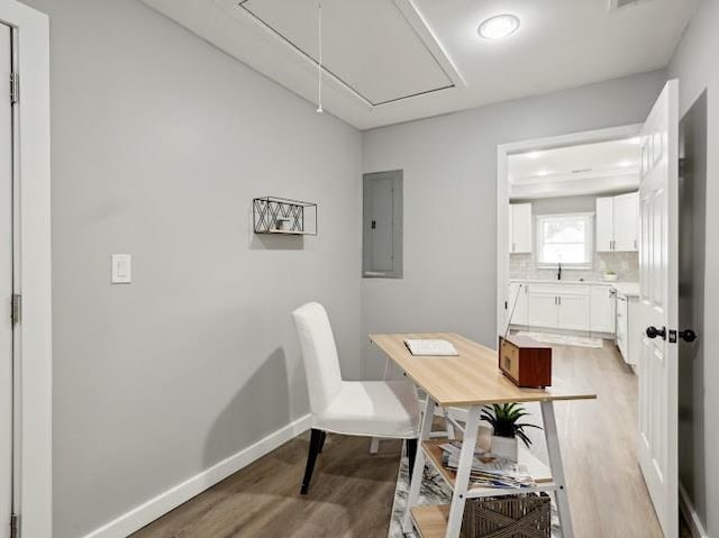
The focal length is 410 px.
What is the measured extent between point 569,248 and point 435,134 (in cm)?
495

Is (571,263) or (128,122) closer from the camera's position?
(128,122)

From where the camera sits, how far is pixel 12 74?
142cm

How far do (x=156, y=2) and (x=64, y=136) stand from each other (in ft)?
2.56

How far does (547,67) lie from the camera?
244 cm

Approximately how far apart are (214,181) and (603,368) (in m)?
4.71

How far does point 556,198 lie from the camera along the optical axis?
7.17 m

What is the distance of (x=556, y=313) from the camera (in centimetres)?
669

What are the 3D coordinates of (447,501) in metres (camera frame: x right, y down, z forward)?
(0.44, 1.17, 2.06)

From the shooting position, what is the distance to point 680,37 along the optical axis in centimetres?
210

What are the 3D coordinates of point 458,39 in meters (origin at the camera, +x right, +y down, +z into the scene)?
(0.52, -1.19, 2.12)

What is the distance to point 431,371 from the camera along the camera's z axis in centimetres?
176

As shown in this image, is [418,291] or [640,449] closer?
[640,449]

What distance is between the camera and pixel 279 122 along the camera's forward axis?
2.69 metres

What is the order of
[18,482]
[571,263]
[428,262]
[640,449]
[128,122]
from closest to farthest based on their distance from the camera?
[18,482] → [128,122] → [640,449] → [428,262] → [571,263]

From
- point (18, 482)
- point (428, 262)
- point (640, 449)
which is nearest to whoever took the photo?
point (18, 482)

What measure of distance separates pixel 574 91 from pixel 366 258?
6.42ft

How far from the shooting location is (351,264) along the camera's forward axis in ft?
11.5

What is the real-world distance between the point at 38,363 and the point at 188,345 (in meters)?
0.67

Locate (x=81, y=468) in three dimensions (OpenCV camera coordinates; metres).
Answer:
(-1.12, 0.80, 1.64)

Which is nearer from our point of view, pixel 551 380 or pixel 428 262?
pixel 551 380

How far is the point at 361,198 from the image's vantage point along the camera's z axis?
3.61 metres

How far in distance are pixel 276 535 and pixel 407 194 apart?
2502 mm
